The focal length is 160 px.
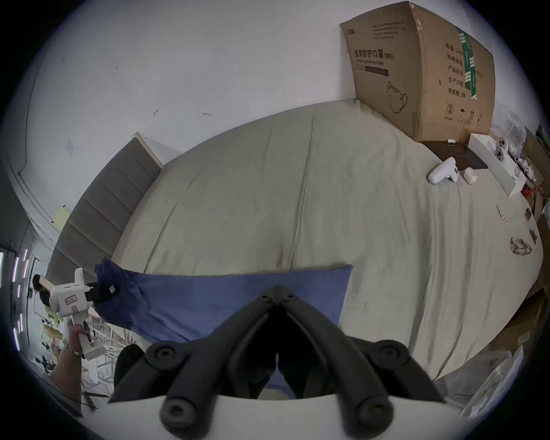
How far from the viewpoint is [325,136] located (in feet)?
1.677

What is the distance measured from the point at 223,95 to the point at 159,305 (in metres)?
1.073

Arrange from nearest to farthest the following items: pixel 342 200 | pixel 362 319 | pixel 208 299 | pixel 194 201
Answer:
pixel 362 319
pixel 208 299
pixel 342 200
pixel 194 201

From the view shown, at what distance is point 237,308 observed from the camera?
10.13 inches

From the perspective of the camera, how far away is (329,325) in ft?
0.206

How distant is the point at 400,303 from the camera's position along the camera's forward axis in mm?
182

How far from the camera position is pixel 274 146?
57.2cm

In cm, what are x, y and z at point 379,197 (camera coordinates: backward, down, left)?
(-30.4, -4.9, -22.7)

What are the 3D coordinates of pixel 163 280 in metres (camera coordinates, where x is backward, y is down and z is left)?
(-0.358, 0.165, 0.303)

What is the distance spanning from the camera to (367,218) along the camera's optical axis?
11.32 inches

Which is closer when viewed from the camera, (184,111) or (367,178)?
(367,178)

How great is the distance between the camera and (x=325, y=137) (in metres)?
0.509

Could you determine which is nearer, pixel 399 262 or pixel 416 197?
pixel 399 262

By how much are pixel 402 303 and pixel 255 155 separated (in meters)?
0.603

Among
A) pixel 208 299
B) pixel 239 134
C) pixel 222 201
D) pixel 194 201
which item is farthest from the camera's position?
pixel 239 134

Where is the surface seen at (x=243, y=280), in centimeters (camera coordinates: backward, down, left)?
(-29.3, 11.5, 6.0)

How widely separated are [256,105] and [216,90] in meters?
0.275

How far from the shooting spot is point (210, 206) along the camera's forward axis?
478 mm

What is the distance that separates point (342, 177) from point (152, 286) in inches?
23.49

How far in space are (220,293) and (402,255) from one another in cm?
34.6

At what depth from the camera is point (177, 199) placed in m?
0.592

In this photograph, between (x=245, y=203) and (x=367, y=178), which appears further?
(x=245, y=203)

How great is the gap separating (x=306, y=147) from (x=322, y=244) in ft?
1.170
